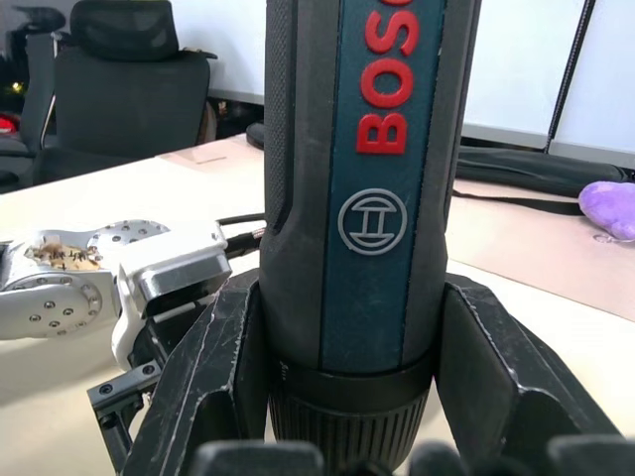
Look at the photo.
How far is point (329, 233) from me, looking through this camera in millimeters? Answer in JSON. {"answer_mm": 66}
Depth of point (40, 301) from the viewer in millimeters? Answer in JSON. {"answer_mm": 212}
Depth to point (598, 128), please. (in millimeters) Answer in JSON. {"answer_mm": 730}
